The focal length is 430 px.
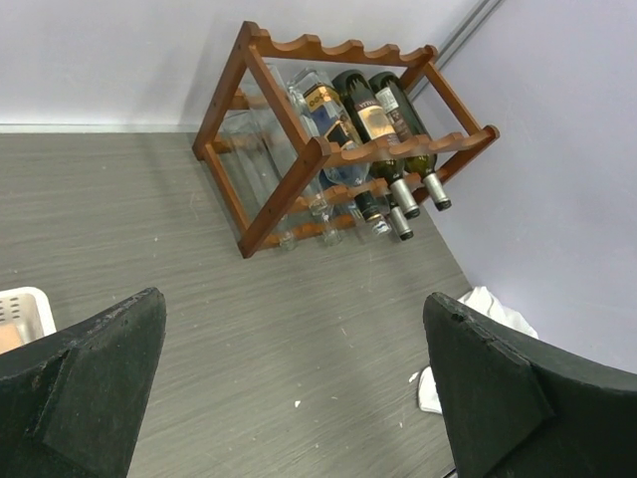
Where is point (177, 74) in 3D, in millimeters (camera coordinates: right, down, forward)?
(-232, -271, 696)

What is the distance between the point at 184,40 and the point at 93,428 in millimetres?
671

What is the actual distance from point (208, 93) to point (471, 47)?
1.849 ft

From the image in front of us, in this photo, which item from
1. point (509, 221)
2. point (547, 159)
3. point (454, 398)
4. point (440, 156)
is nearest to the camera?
point (454, 398)

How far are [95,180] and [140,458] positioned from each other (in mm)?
402

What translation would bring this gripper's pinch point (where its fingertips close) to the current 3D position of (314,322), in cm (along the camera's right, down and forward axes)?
(0.1, 11.8, 55.8)

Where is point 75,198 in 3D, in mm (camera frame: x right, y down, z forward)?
(-356, -59, 611)

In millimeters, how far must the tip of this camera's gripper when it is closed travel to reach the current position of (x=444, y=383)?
56

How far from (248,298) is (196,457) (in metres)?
0.24

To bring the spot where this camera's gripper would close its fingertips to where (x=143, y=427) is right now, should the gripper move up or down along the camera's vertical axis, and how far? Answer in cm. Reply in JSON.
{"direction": "down", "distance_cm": 21.0}

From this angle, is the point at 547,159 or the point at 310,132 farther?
the point at 547,159

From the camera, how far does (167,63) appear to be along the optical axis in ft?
2.20

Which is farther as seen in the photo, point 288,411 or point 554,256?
point 554,256

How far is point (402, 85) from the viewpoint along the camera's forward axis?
2.946 feet

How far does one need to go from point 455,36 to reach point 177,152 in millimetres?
629

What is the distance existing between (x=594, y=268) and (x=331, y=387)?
0.54m

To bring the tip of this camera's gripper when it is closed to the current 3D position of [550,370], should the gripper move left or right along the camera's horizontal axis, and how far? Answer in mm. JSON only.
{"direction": "right", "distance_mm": 49}

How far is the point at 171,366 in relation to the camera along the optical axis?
1.834ft

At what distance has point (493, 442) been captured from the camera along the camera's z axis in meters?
0.09

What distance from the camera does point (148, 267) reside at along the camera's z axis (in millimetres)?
615

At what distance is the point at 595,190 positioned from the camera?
2.588 ft

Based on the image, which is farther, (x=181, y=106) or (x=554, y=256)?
(x=554, y=256)

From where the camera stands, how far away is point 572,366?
79 millimetres

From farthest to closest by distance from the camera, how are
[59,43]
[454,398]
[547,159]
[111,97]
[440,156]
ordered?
[440,156], [547,159], [111,97], [59,43], [454,398]

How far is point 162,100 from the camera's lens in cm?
72.7

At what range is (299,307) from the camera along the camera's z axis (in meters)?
0.71

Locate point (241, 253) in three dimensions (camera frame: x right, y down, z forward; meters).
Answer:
(-0.128, 0.024, 0.705)
